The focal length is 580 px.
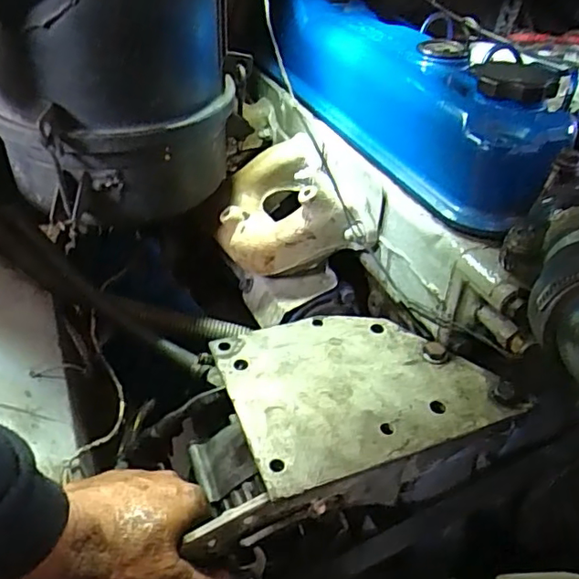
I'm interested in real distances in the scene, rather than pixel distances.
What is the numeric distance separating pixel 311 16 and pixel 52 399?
472mm

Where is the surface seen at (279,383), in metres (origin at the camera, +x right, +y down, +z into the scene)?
(-0.007, 0.067, 0.415)

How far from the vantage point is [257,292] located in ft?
1.900

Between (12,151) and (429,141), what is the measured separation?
1.156 ft

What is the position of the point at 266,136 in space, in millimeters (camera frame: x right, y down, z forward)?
(-28, -186, 692)

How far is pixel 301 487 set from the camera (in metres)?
0.351

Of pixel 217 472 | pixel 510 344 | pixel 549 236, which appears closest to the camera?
pixel 549 236

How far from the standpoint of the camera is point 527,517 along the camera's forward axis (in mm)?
470

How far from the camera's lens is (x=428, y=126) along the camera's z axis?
46.1 centimetres

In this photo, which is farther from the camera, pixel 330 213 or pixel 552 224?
pixel 330 213

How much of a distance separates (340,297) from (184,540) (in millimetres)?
265

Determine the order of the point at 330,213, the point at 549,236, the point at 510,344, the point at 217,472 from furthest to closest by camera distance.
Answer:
the point at 330,213
the point at 217,472
the point at 510,344
the point at 549,236

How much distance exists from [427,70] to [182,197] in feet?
0.812

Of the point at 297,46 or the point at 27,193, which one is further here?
the point at 297,46

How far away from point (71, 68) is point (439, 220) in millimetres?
303

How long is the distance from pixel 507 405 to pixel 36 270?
44.2 cm

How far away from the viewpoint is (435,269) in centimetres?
44.0

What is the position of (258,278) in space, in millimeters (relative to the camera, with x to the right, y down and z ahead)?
(-31, -11, 579)

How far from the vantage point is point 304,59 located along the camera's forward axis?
0.624 metres

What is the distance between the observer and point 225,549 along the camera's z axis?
1.201 ft

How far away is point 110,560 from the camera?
320 mm

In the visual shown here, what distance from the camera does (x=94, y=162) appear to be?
465 mm

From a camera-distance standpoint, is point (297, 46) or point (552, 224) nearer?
point (552, 224)
